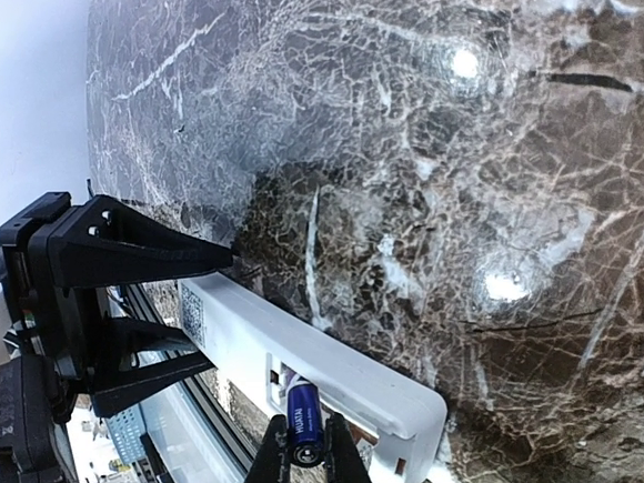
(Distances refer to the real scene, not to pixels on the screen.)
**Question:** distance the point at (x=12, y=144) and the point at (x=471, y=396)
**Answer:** Just about 73.9 cm.

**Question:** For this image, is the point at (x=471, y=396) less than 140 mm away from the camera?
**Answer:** Yes

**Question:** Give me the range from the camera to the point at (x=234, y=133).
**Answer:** I'd say 15.4 cm.

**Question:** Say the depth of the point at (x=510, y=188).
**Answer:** Around 7.3 cm.

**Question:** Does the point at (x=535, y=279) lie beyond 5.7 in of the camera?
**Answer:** No

